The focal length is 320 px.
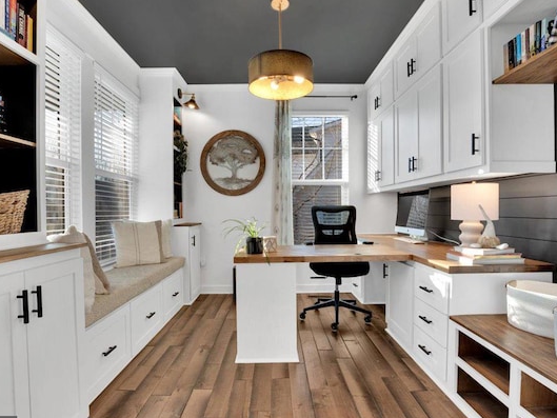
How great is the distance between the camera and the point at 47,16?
229 centimetres

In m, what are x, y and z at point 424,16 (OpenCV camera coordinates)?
(1.17, -1.53, 2.59)

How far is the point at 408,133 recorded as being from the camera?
117 inches

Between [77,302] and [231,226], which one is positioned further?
[231,226]

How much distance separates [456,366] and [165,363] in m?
1.91

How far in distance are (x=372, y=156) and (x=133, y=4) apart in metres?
2.91

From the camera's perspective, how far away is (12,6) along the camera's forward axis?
4.84 ft

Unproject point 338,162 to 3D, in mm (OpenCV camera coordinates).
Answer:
(814, -625, 4374)

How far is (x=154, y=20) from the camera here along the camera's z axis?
2800 mm

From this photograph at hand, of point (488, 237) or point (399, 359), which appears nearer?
point (488, 237)

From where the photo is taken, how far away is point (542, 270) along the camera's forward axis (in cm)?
181

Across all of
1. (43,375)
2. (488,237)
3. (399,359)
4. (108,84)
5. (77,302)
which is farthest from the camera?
(108,84)

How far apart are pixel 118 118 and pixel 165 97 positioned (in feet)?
2.21

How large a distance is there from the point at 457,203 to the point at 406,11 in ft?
5.58

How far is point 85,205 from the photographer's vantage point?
2.67m

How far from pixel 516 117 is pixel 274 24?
2029 millimetres

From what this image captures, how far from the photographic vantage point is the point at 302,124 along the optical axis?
436 centimetres

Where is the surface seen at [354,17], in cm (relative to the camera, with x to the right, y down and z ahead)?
(65, -163, 277)

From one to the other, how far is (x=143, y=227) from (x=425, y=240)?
2.78 meters

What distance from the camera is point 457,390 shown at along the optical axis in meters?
1.81

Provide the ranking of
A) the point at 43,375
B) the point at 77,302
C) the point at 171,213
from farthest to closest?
the point at 171,213 > the point at 77,302 > the point at 43,375

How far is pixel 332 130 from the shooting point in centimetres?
436

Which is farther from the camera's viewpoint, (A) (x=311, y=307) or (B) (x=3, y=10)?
(A) (x=311, y=307)
